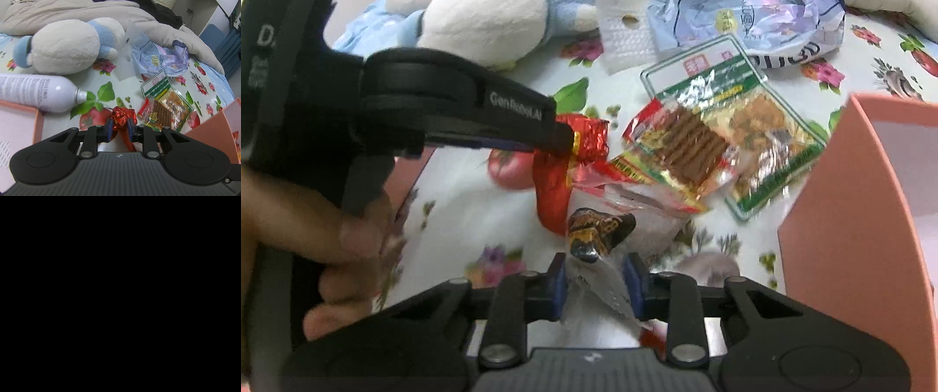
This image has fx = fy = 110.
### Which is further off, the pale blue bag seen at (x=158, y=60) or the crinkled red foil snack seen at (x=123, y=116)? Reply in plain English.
The pale blue bag is more distant.

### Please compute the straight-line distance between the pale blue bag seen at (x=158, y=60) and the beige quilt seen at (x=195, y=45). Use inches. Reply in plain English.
That's roughly 14.5 inches.

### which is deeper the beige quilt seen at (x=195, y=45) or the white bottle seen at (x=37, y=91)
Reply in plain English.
The beige quilt is further away.

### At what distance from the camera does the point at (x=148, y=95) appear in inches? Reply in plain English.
9.6 inches, roughly.

